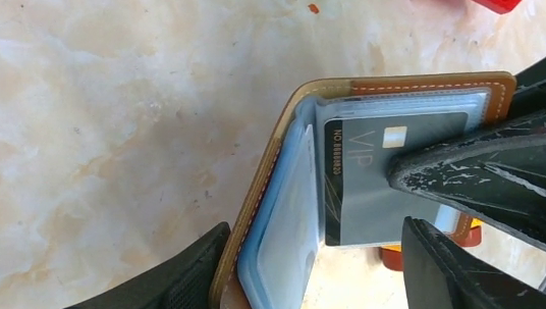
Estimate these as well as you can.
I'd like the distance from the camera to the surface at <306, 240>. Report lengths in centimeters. 17.4 cm.
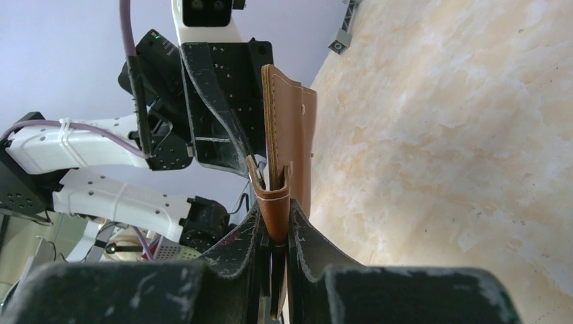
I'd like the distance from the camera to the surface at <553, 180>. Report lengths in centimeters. 17.2 cm.
